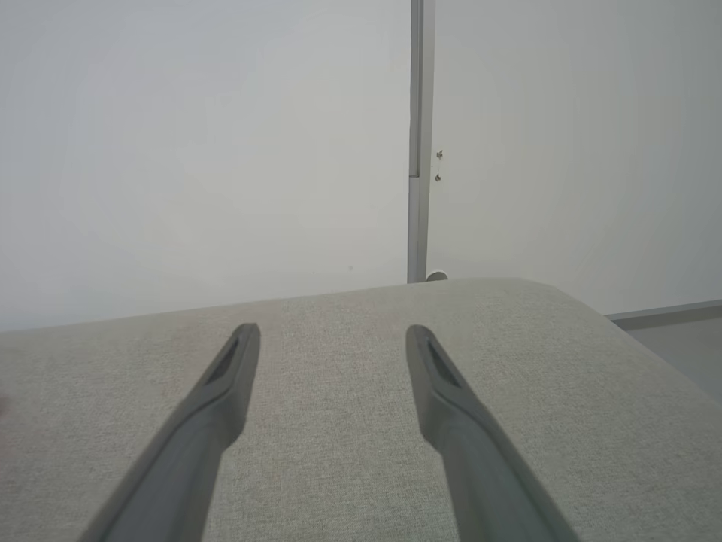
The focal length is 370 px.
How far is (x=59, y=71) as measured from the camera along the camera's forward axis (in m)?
0.430

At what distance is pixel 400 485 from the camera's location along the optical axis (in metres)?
0.227

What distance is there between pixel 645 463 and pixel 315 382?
226 mm

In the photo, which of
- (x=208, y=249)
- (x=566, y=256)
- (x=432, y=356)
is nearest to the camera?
(x=432, y=356)

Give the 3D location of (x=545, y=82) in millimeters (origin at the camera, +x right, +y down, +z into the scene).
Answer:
(300, -307, 626)

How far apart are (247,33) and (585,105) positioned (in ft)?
1.846

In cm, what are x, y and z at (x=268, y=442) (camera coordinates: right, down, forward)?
(-6.3, 11.7, 25.1)

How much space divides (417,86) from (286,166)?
0.739ft

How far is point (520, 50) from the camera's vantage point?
0.595 meters

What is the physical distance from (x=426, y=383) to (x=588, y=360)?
0.312 metres

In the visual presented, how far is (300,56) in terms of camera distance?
49.2 cm

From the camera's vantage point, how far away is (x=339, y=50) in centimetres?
50.0

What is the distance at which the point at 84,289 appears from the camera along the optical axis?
21.75 inches

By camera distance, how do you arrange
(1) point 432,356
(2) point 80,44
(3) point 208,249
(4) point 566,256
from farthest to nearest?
1. (4) point 566,256
2. (3) point 208,249
3. (2) point 80,44
4. (1) point 432,356

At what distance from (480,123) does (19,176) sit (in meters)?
0.698

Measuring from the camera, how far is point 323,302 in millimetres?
433

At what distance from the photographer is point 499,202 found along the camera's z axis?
0.701 metres

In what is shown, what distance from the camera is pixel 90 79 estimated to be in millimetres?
443

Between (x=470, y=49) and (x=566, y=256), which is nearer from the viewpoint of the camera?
(x=470, y=49)

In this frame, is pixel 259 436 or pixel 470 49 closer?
pixel 259 436

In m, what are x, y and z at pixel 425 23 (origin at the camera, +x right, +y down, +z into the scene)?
(0.090, -0.345, 0.524)

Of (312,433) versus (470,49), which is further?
(470,49)
